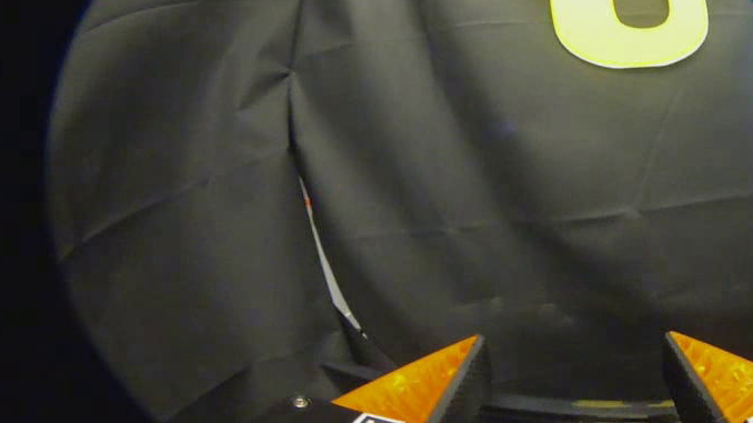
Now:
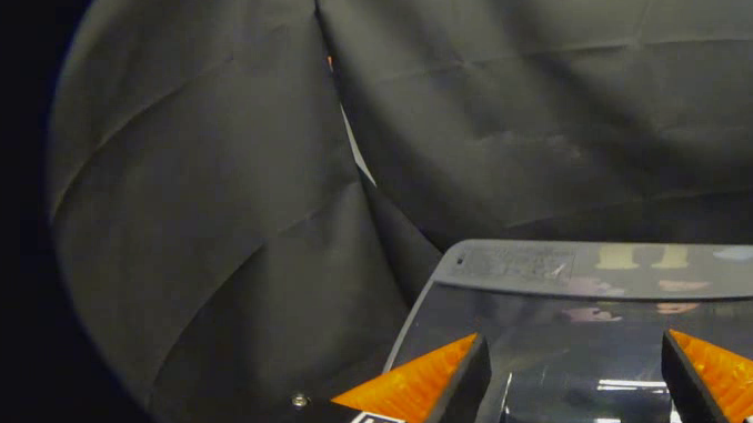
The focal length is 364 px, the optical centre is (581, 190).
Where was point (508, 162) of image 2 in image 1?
[495, 326]
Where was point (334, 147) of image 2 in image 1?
[315, 296]
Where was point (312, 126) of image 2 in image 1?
[290, 273]
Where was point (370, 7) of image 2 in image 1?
[348, 149]
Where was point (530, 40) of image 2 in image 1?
[519, 203]
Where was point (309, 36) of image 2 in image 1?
[285, 174]
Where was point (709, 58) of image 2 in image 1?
[711, 218]
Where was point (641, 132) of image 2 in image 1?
[637, 299]
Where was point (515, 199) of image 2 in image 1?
[503, 360]
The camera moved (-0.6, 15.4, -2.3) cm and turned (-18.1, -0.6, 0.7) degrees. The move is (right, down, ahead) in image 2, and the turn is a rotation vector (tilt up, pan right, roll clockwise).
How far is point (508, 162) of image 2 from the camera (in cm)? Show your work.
Same point in image 1: (495, 326)
Lens distortion: too large to triangulate
Depth ≈ 73.2 cm
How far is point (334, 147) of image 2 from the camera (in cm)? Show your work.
Same point in image 1: (315, 296)
Lens distortion: too large to triangulate
Depth ≈ 58.2 cm
